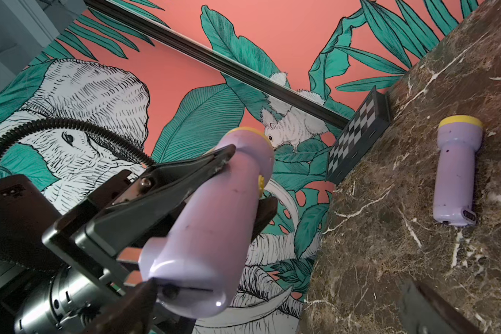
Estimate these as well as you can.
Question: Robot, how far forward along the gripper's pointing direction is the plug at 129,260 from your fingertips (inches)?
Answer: 1.2 inches

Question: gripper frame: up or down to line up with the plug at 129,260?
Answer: Down

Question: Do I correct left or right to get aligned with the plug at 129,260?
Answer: Left

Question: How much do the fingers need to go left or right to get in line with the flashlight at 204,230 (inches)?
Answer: 1.2 inches to the left

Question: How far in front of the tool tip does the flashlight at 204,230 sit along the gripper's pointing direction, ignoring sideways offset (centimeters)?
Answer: 1.5 centimeters

